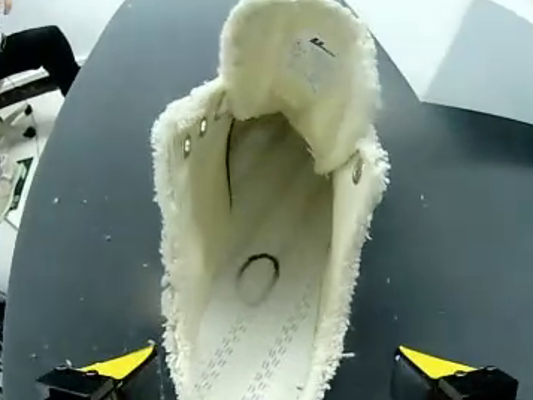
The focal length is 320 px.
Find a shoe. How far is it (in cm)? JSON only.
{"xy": [272, 158], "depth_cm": 21.5}
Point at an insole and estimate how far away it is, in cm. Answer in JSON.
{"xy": [256, 330], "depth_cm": 16.4}
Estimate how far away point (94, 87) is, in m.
0.26
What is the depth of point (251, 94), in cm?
14.2
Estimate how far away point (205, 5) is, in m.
0.35
